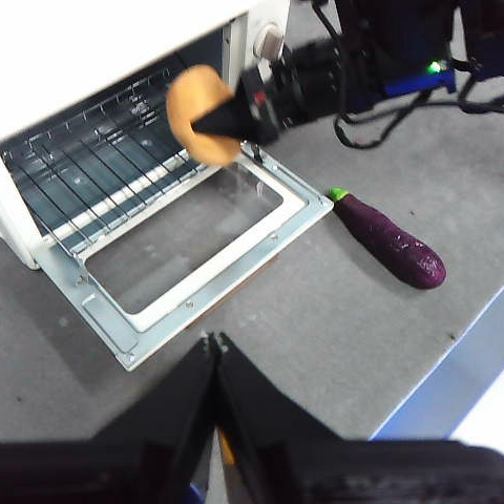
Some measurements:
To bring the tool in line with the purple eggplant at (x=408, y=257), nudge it right.
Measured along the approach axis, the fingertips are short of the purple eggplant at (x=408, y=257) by 371 mm.
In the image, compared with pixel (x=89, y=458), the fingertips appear higher.
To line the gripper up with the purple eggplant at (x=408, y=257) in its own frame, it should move 206 mm to the right and 113 mm down.
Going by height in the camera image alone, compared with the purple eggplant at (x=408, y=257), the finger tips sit lower.
